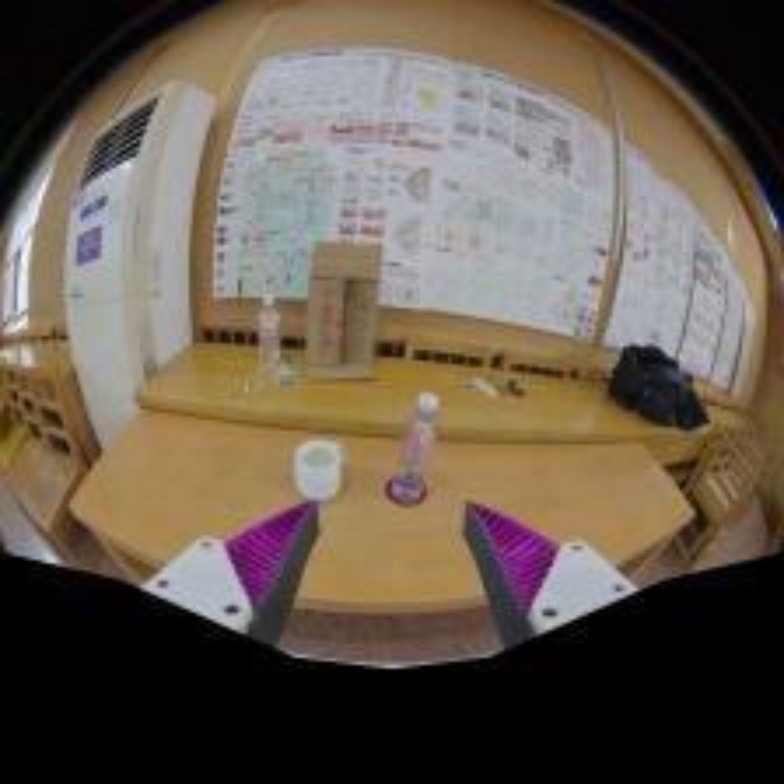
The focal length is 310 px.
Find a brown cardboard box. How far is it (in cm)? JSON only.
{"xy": [344, 278], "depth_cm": 87.5}
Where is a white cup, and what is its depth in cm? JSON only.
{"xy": [320, 470], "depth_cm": 51.9}
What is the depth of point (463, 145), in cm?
82.7
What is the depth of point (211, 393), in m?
0.76
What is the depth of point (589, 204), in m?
0.92
